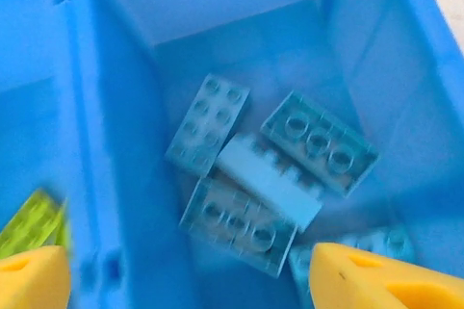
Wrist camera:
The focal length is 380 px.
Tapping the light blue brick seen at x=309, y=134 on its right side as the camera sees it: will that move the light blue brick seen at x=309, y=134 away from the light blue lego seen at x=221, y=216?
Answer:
No
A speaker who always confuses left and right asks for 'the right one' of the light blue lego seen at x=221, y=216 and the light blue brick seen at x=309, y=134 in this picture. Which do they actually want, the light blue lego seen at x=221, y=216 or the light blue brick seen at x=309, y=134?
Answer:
The light blue lego
